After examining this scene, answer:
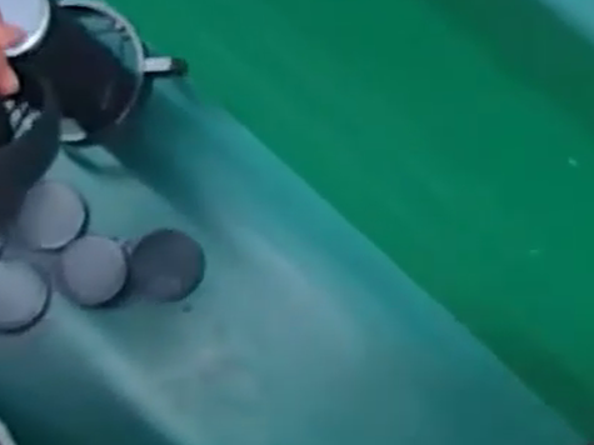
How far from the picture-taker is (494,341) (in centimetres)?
61.9

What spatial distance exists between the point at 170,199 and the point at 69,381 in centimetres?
14.7

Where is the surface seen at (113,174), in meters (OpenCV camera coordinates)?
(-0.135, -0.036, 0.662)

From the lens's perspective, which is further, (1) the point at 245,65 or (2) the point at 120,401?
(1) the point at 245,65

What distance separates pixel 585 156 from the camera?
2.136 feet

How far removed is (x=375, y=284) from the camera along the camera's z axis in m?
0.642

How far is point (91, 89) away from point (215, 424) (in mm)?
252

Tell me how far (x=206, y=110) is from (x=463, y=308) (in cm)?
24.4

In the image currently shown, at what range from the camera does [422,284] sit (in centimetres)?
64.2

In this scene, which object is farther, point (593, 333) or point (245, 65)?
point (245, 65)

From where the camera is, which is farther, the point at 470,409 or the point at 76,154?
the point at 76,154

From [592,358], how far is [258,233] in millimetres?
256

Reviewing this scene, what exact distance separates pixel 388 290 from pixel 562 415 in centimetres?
15.0

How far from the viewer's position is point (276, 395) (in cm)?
61.7

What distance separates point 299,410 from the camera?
61.2 centimetres

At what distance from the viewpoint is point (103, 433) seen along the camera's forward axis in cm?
61.0

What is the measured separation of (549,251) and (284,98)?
0.240 meters

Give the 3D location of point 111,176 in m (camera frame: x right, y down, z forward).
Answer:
(-0.136, -0.034, 0.662)

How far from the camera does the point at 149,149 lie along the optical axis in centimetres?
66.5

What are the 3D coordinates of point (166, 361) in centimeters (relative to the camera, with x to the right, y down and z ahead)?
(-9.0, 9.8, 62.5)

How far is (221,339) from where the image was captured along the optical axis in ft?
2.074
